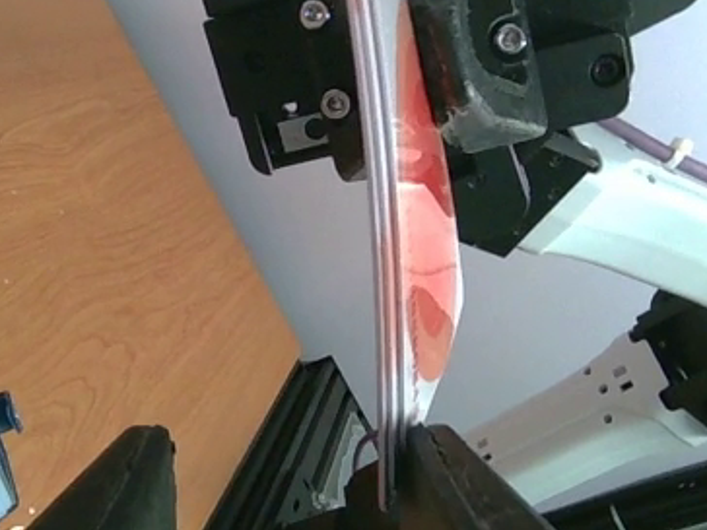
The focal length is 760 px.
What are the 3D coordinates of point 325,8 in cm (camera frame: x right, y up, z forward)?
(-0.6, 5.7, 16.4)

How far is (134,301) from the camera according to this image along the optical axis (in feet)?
1.970

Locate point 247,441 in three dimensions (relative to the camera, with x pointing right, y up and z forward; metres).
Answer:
(-0.094, -0.154, 0.676)

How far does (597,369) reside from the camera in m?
0.501

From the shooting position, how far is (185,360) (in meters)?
0.637

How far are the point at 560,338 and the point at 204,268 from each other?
1.315 ft

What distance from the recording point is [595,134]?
0.333m

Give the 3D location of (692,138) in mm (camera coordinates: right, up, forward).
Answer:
(335, 127, 782)

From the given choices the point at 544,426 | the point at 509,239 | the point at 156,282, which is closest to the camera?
the point at 509,239

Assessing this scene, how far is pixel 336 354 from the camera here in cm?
91.5

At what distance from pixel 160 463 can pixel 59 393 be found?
0.430m

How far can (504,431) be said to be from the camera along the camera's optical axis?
53.2 cm

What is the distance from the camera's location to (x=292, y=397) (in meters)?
0.806

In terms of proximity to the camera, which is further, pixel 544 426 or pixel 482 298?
pixel 482 298

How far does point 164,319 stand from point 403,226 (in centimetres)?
56.3

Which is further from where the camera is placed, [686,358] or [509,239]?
[686,358]

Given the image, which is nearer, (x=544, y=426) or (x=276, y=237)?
(x=544, y=426)

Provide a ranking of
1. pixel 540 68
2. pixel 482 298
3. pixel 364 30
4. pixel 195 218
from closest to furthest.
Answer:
pixel 364 30, pixel 540 68, pixel 195 218, pixel 482 298

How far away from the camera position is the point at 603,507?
2.755ft

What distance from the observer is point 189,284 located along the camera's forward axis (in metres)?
0.692

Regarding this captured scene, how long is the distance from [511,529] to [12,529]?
0.412 meters
